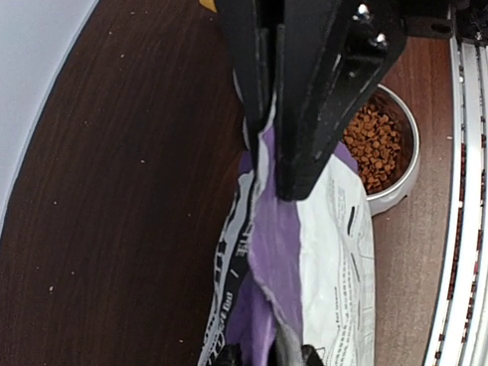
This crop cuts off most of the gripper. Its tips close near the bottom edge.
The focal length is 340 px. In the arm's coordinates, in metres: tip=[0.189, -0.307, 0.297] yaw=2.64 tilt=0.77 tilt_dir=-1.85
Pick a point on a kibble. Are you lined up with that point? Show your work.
Kibble: at (371, 136)
Going straight down, the gripper lands at: (267, 360)
Gap right in the image ≈ 0.066 m
Gap up in the image ≈ 0.187 m
Image right, in the arm's axes = (cos(yaw), sin(yaw)) = (cos(2.64), sin(2.64)) = (-0.877, 0.481)
Image up, in the arm's axes = (-sin(yaw), cos(yaw)) = (-0.481, -0.877)
Move = gap right × image right + gap up × image up = 0.066 × (-0.877, 0.481) + 0.187 × (-0.481, -0.877) = (-0.148, -0.132) m
New position = tip + move = (0.189, -0.307) + (-0.148, -0.132) = (0.041, -0.439) m
Length of the move = √((-0.148)² + (-0.132)²) = 0.198 m
Lined up (within 0.02 m)? 0.198 ≥ 0.02, so no
